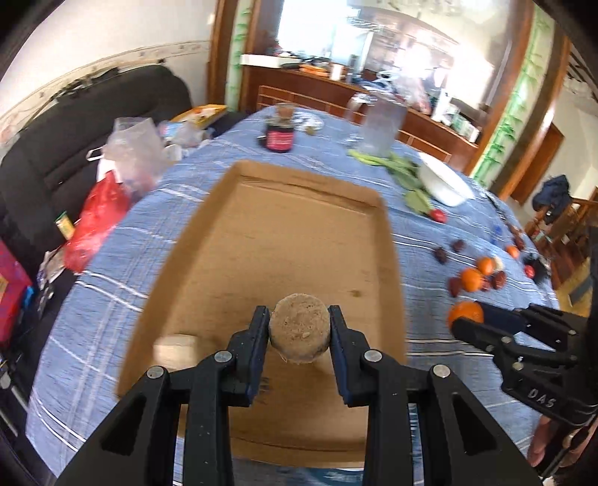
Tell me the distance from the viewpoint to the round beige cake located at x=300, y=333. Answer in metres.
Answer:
0.095 metres
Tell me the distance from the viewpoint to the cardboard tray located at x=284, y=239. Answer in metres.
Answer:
0.254 metres
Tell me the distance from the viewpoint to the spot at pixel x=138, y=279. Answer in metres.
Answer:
0.182 metres
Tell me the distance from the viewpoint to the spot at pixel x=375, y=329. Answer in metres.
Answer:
0.204 metres
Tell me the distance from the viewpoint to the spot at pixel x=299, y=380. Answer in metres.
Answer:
0.162 metres
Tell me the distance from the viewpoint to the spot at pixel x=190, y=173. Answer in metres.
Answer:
0.289 metres
